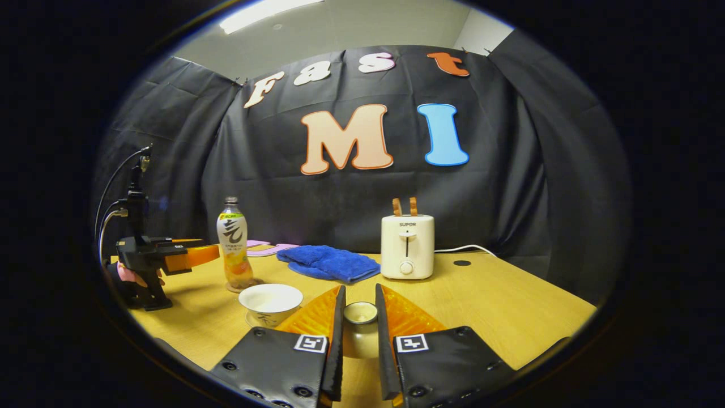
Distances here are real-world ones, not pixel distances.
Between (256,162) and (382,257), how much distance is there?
828 mm

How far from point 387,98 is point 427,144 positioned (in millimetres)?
308

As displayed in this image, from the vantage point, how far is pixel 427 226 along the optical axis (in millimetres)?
390

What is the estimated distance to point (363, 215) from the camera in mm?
724

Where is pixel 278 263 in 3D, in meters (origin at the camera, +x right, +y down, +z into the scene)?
(-0.286, 0.210, 0.535)

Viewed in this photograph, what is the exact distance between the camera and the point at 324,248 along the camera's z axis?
620mm

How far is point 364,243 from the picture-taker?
2.373 feet

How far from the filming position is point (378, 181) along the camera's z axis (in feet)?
2.25

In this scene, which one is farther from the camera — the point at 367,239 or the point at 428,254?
the point at 367,239

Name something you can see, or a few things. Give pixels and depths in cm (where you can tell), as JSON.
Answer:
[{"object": "white toaster", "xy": [407, 246], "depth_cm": 39.9}, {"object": "folded blue towel", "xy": [328, 263], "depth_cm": 46.9}, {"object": "teacup lid", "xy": [361, 334], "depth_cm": 8.9}, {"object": "yellow wooden table", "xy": [510, 306]}, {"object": "bottle", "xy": [234, 243], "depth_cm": 28.4}, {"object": "white cable", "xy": [448, 250]}]

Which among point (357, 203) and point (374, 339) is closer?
point (374, 339)

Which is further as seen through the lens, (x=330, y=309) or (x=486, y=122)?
(x=486, y=122)

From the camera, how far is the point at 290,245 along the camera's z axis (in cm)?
79.7

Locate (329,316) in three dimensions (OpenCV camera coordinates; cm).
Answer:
(-2.1, 7.5, 9.2)

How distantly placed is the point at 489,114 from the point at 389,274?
30.92 inches

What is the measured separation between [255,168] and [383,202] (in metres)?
0.69

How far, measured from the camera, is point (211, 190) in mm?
864

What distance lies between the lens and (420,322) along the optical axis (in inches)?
3.18
